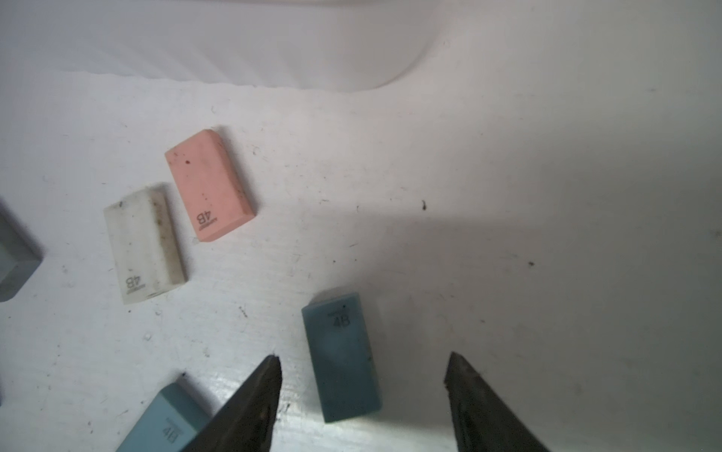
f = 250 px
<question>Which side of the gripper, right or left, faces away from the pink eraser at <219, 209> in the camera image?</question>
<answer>right</answer>
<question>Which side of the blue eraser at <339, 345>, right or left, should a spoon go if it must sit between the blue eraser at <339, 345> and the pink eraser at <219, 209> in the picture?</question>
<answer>left</answer>
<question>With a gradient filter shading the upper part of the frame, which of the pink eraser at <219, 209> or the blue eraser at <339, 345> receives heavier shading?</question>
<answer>the pink eraser</answer>
